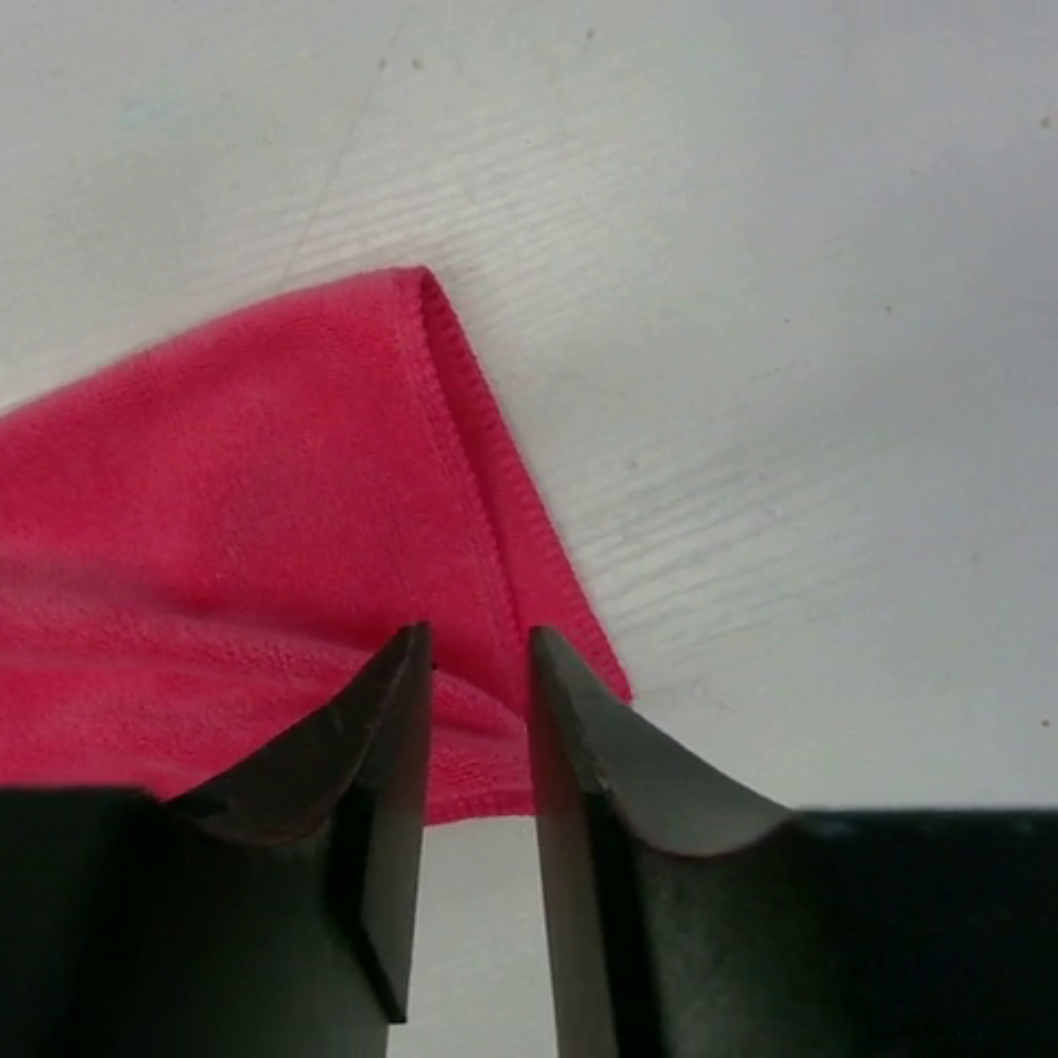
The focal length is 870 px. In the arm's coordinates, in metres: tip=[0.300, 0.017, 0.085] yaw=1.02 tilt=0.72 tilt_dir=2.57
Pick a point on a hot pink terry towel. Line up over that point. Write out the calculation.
Hot pink terry towel: pixel (117, 583)
Going straight down, the gripper lands at: (475, 569)
Error right in the image ≈ -0.090 m
Error up in the image ≈ -0.002 m
Image right, in the arm's axes = (cos(yaw), sin(yaw)) = (cos(1.02), sin(1.02)) = (0.523, 0.852)
Image up, in the arm's axes = (-sin(yaw), cos(yaw)) = (-0.852, 0.523)
Move = error right × image right + error up × image up = -0.090 × (0.523, 0.852) + (-0.002) × (-0.852, 0.523) = (-0.045, -0.078) m
New position = tip + move = (0.300, 0.017) + (-0.045, -0.078) = (0.255, -0.061) m
Length of the move = √((-0.045)² + (-0.078)²) = 0.090 m
Already lined up (within 0.02 m)? 0.090 ≥ 0.02, so no
